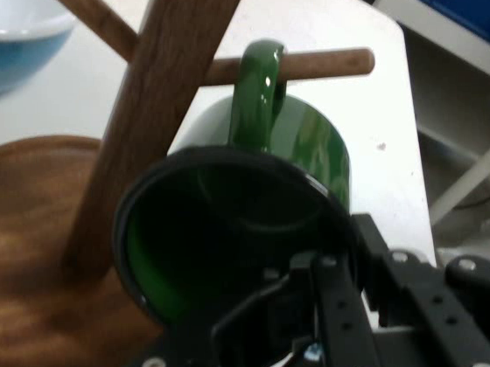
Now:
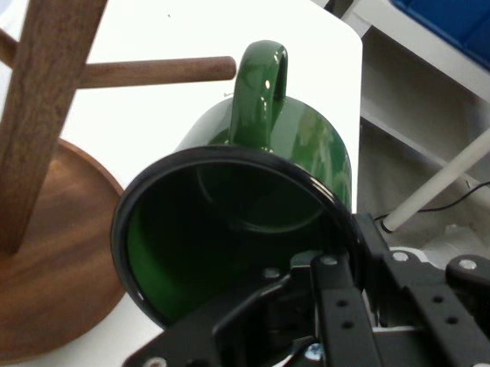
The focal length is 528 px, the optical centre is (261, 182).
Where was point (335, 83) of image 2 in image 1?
[382, 71]
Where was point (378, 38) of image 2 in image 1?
hidden
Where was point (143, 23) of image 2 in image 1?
hidden
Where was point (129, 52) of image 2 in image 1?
hidden
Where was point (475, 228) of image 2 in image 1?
out of view
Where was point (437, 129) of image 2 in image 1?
[465, 124]
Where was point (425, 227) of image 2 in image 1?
[460, 224]
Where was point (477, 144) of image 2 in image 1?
out of view
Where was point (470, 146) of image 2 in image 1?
out of view
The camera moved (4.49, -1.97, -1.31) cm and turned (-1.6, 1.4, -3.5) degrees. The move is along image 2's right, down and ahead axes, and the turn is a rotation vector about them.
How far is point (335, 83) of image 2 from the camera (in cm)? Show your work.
Match in image 1: (382, 71)
Lens distortion: small
With the camera's turn undone = (382, 71) rotated by (1.6, -1.4, 3.5) degrees = (376, 63)
Parallax in x = 376 - 335 = 41 px
Pixels from centre = 376 - 261 = 115 px
Depth = (focal length · move right - pixels from centre · move ahead) / parallax = (528 · 4.49 - 115 · (-1.31)) / 41 = (2370.72 - (-150.65)) / 41 = 2521.37 / 41 = 61.5 cm
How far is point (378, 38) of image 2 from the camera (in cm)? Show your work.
Match in image 1: hidden, so can't triangulate
Depth ≈ 159.3 cm
